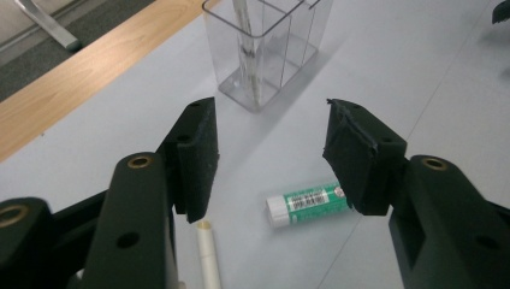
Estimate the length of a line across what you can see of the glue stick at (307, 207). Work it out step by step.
Actual span: about 2.4 cm
Edge pixels: (303, 190), (310, 219)
Span in the image = sqrt((310 - 303)^2 + (219 - 190)^2) = 30 px
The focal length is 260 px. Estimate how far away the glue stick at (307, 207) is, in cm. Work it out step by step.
Depth = focal length * actual span / span in the image = 260 * 2.4 / 30 = 20.8 cm
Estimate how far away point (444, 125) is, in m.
0.272
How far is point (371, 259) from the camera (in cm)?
21.3
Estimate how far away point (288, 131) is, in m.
0.269
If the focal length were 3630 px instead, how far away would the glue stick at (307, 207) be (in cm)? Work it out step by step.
Depth = focal length * actual span / span in the image = 3630 * 2.4 / 30 = 290.4 cm
